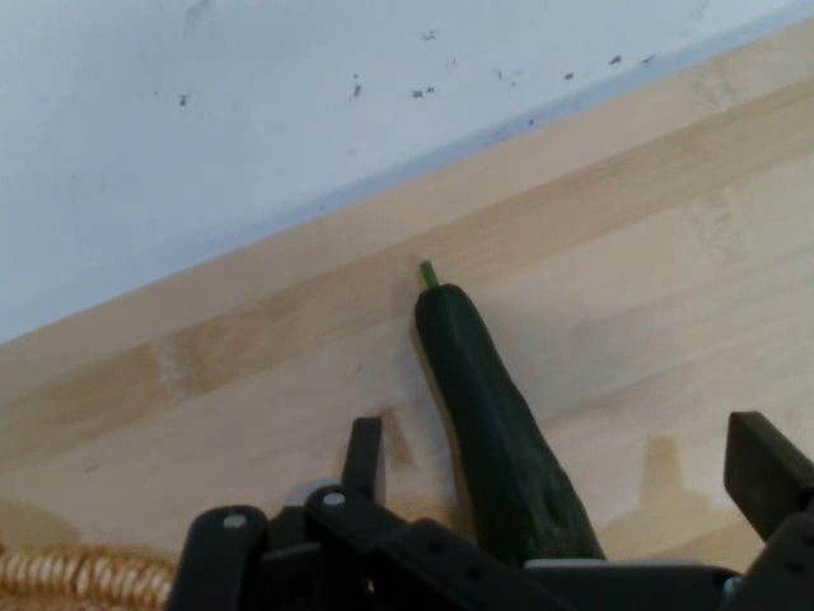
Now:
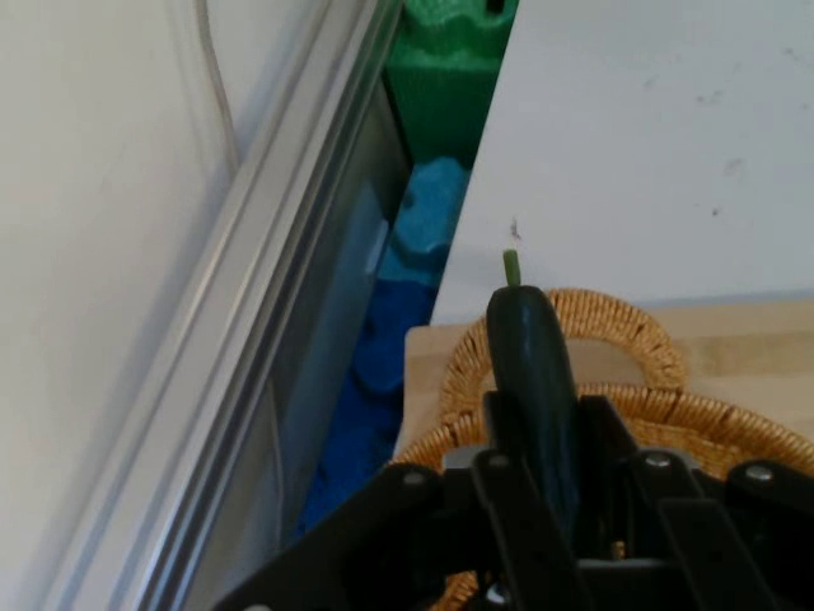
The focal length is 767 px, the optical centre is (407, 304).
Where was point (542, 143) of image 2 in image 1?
out of view
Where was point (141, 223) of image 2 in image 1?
out of view
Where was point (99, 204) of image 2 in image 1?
out of view
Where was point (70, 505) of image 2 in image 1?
out of view
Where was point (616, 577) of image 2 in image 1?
on the gripper
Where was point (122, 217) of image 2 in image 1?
out of view
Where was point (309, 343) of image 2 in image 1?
out of view
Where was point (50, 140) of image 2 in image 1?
out of view
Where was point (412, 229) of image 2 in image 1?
out of view
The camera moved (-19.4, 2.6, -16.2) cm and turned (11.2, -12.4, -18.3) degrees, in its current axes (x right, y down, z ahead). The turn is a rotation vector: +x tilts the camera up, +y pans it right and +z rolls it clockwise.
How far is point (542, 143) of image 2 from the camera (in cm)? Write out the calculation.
Same point in image 1: out of view, so can't triangulate
Depth ≈ 54.1 cm
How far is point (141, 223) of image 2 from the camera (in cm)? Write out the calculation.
Same point in image 1: out of view, so can't triangulate
Depth ≈ 54.5 cm
